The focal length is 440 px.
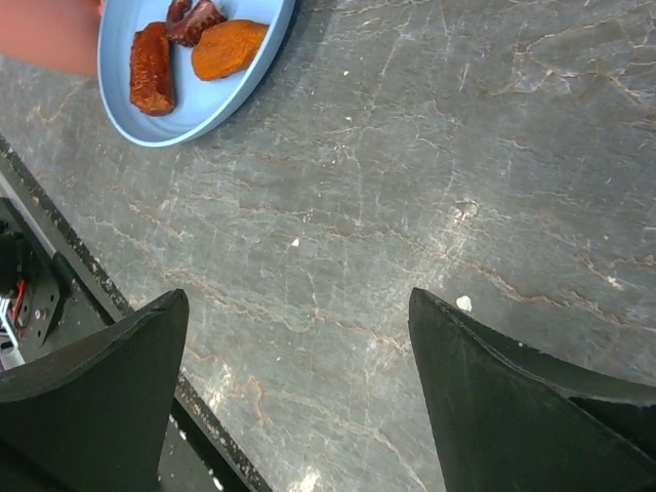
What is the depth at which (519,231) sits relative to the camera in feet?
0.61

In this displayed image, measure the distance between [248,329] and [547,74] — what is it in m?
0.20

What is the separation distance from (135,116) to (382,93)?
0.20 meters

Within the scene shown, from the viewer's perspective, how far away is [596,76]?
0.18 m

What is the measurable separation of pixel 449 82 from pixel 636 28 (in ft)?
0.23

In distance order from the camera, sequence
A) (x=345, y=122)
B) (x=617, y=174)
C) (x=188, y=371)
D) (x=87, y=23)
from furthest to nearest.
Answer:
(x=87, y=23) > (x=188, y=371) > (x=345, y=122) > (x=617, y=174)

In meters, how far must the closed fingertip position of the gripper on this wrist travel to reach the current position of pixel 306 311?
0.10

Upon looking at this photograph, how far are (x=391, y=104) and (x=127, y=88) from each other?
222mm

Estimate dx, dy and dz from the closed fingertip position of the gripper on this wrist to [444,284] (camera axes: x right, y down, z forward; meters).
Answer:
(0.062, 0.000, 0.053)

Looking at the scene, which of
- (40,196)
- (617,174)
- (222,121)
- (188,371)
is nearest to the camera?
(617,174)

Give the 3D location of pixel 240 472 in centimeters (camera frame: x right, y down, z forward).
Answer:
(-5.3, 13.6, 26.2)

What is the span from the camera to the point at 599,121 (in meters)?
0.17

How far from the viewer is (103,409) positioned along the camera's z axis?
0.08 m

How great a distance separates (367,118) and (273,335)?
0.13m

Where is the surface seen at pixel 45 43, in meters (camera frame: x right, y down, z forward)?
(-0.219, -0.157, 0.329)

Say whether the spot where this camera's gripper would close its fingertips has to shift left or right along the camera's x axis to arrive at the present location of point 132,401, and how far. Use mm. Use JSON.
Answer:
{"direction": "left", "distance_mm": 34}

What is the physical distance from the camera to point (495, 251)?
191 millimetres

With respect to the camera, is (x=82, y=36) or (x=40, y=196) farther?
(x=40, y=196)

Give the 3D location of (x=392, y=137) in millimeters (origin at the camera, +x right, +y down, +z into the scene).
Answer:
(32, -54, 223)

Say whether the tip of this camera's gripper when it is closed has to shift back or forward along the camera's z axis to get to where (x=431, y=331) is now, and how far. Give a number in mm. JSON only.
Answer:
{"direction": "back", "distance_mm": 23}

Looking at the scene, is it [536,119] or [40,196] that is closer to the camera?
[536,119]

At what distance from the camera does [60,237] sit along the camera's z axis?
412 mm

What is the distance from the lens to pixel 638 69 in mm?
169

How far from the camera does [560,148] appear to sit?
18.1 centimetres

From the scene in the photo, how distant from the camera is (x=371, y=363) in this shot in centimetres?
21.9

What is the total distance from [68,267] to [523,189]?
38.7 centimetres

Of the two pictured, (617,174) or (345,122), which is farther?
(345,122)
